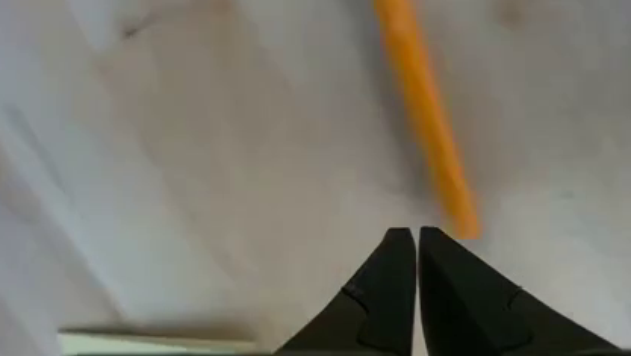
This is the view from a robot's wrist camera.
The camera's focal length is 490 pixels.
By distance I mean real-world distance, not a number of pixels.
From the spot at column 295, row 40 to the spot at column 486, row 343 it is 3 inches.
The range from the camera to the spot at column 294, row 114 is 5 inches.
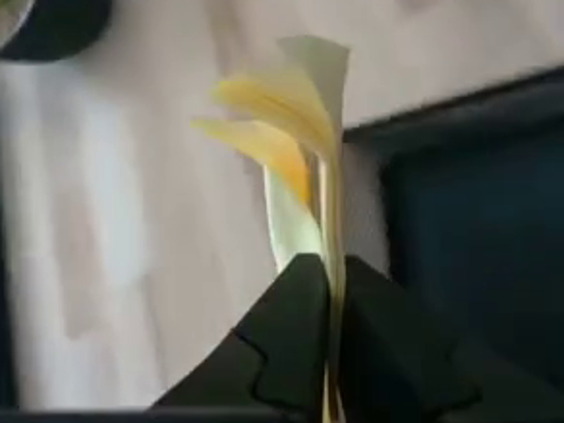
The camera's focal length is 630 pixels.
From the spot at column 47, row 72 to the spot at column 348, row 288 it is 16 inches.
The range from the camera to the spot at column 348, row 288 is 4 inches.
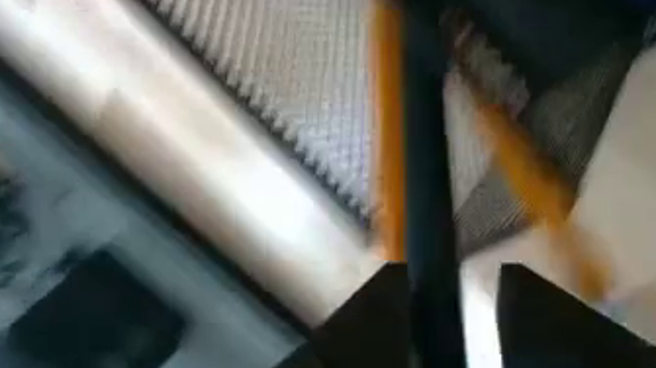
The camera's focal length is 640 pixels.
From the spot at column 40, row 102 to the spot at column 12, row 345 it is 83 inches.
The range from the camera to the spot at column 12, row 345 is 88 inches.
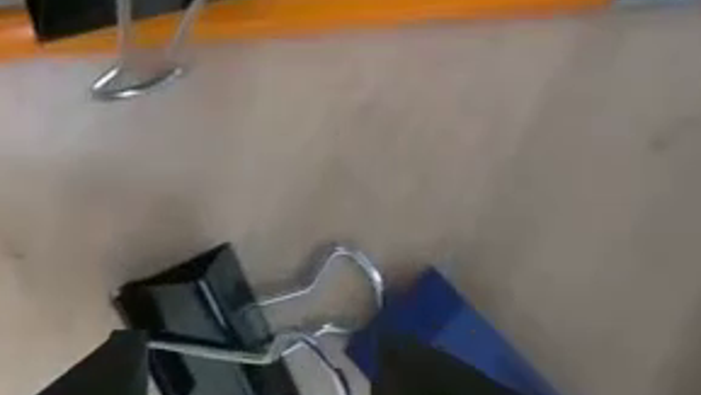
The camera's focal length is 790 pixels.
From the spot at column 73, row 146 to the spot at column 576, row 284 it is 3 inches.
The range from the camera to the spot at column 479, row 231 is 5 inches.
